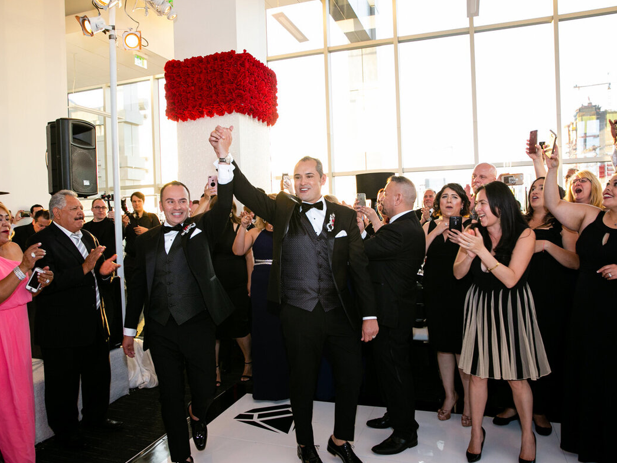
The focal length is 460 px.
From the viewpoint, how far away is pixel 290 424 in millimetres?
3387

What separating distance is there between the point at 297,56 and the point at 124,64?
422cm

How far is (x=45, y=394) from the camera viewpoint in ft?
10.0

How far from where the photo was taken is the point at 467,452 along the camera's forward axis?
2793mm

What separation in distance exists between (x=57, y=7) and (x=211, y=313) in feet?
26.4

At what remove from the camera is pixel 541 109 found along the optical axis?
8.82 m

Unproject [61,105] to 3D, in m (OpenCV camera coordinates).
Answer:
(-4.46, -2.27, 8.13)

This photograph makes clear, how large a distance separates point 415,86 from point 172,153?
20.5 feet

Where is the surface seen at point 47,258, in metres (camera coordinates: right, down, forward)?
(-1.69, 0.18, 2.92)

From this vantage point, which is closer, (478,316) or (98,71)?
(478,316)

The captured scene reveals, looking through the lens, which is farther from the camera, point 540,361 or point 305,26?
point 305,26

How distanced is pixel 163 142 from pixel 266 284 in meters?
9.14

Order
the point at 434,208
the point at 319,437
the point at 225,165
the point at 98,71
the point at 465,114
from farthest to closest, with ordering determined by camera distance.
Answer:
the point at 98,71
the point at 465,114
the point at 434,208
the point at 319,437
the point at 225,165

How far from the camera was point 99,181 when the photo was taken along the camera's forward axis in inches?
487

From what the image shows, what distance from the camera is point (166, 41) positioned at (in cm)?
1033

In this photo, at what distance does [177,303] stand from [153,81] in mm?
10804

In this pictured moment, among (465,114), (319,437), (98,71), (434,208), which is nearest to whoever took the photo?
(319,437)

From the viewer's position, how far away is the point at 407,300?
2.93m

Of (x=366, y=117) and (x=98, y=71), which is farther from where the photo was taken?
(x=98, y=71)

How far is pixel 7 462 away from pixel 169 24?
1008 cm

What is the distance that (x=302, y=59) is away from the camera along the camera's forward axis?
10121mm

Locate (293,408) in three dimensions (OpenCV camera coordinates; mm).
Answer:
(-92, 1053, 2701)

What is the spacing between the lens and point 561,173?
8766 mm
